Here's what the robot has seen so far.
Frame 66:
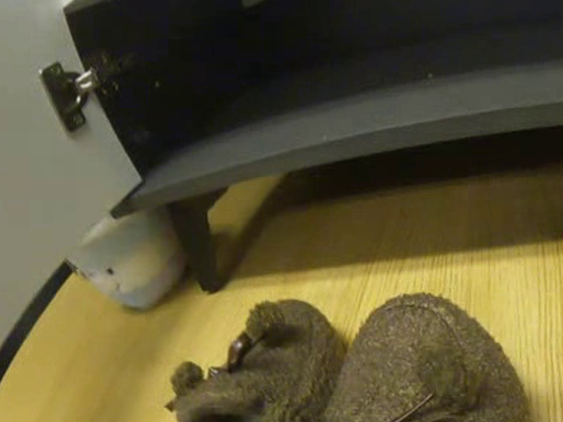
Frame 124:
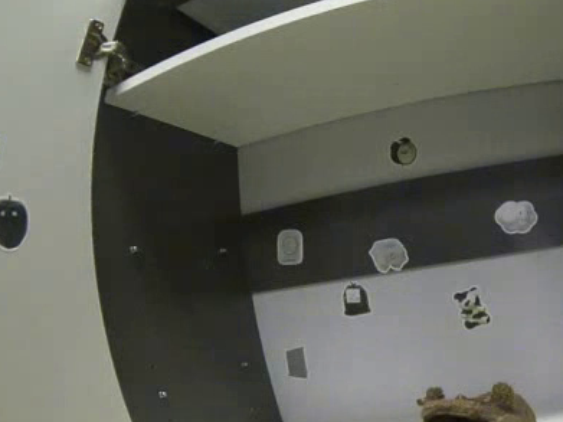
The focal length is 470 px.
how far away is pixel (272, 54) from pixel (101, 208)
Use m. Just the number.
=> 0.228
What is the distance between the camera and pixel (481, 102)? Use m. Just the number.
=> 0.520
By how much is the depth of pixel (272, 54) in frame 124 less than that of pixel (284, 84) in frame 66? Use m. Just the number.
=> 0.066
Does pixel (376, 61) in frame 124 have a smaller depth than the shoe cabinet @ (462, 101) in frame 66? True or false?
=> False
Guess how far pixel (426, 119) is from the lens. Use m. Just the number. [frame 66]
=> 0.243
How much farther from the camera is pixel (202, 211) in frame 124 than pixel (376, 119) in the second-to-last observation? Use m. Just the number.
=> 0.314
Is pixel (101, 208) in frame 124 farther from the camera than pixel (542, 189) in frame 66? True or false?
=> True
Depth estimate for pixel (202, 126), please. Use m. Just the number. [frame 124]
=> 0.589
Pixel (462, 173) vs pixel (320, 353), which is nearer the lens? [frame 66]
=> pixel (320, 353)
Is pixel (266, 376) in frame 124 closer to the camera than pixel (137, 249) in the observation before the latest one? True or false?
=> False
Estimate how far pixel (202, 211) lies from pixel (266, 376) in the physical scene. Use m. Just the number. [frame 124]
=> 0.267
